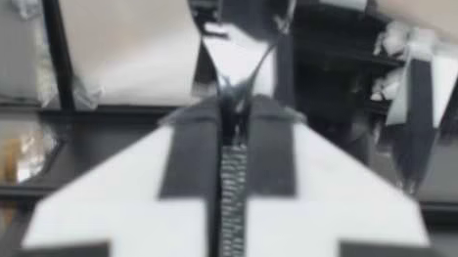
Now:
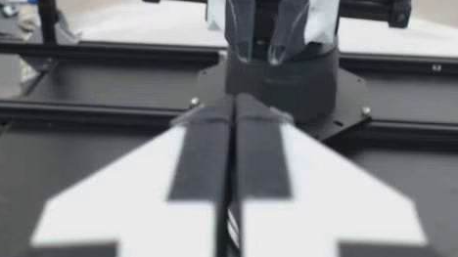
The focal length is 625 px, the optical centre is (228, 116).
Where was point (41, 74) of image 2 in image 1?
[61, 145]
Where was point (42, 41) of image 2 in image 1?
[60, 108]
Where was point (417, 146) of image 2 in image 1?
[454, 227]
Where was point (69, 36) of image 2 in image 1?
[88, 102]
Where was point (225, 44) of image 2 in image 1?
hidden
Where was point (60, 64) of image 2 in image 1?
[80, 128]
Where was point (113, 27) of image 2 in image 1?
[131, 85]
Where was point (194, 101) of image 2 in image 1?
hidden
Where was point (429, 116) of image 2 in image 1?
out of view
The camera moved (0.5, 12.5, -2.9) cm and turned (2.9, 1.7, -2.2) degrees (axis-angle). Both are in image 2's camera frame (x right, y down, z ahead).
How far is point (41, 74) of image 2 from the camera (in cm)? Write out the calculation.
In image 1: (61, 145)
Lens distortion: small
With the camera's turn undone = (61, 145) rotated by (-2.9, -1.7, 2.2) degrees = (39, 170)
Shift in y = 170 - 74 = 96 px
Pixels from centre = 170 - 116 = 54 px
Depth = (focal length * move down - pixels from centre * move ahead) / shift = (625 * 12.5 - 54 * (-2.9)) / 96 = (7812.5 - (-156.6)) / 96 = 7969.1 / 96 = 83.0 cm
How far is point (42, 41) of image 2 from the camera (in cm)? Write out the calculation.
In image 1: (60, 108)
Lens distortion: small
With the camera's turn undone = (60, 108) rotated by (-2.9, -1.7, 2.2) degrees = (40, 133)
Shift in y = 133 - 41 = 92 px
Pixels from centre = 133 - 116 = 17 px
Depth = (focal length * move down - pixels from centre * move ahead) / shift = (625 * 12.5 - 17 * (-2.9)) / 92 = (7812.5 - (-49.3)) / 92 = 7861.8 / 92 = 85.5 cm
